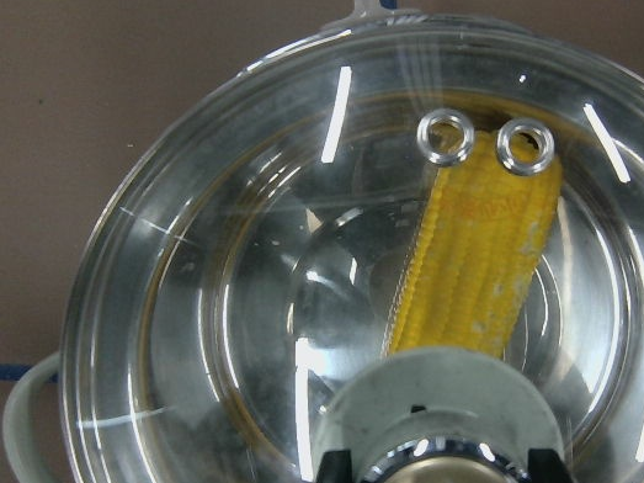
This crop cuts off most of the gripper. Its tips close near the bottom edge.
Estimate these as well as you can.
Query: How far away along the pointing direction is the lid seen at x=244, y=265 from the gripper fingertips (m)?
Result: 0.09 meters ahead.
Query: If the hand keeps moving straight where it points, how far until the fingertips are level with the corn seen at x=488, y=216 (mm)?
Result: 67 millimeters from the fingertips.
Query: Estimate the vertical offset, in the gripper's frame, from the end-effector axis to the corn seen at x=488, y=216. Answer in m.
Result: The gripper should go 0.07 meters up.
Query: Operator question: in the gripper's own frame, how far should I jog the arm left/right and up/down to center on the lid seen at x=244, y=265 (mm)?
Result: Shift 76 millimeters to the left and 52 millimeters up.
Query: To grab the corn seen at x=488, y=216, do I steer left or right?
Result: The answer is right.
